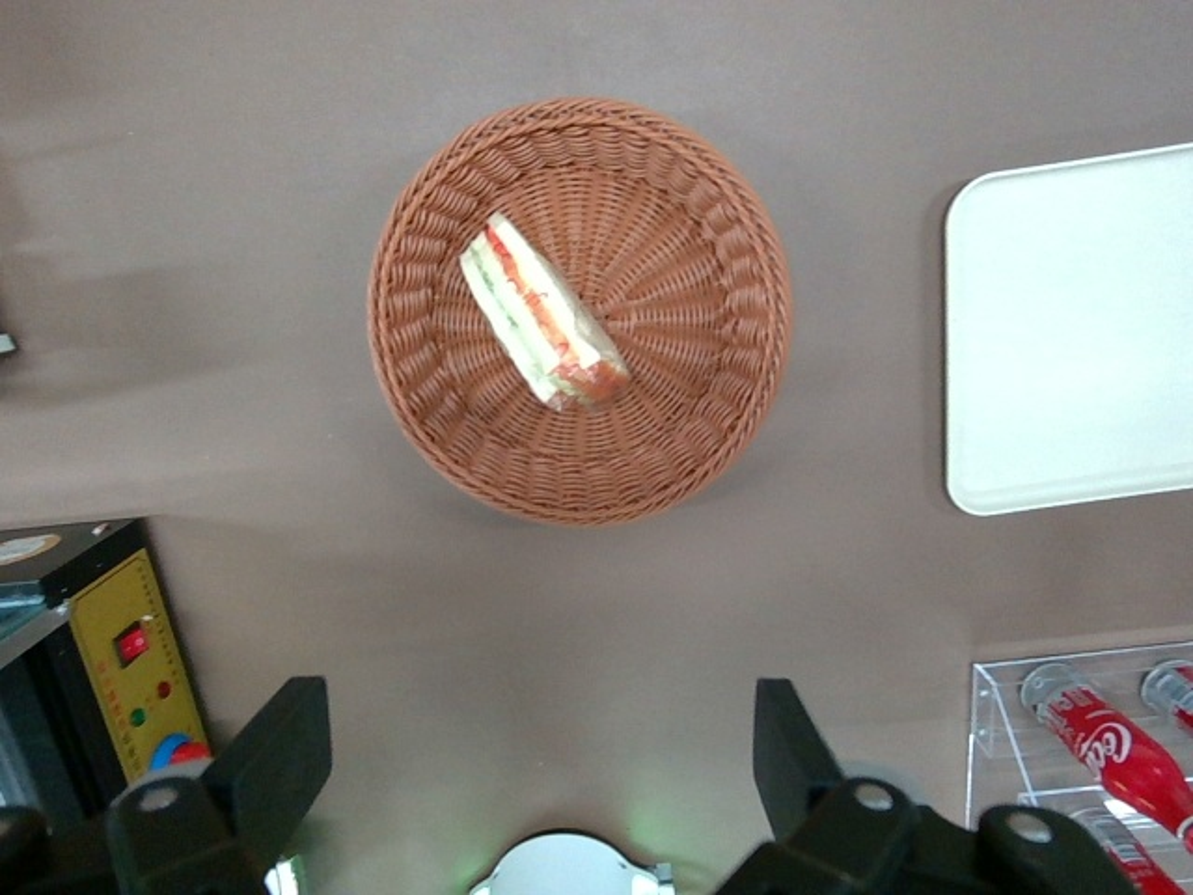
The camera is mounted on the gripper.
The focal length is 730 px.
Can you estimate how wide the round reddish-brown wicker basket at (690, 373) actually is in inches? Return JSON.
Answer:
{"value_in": 11.4}
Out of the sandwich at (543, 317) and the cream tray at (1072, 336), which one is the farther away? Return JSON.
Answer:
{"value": "cream tray"}
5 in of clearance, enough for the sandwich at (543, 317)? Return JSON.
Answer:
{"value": true}
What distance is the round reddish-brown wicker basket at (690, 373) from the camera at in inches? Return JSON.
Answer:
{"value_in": 21.7}
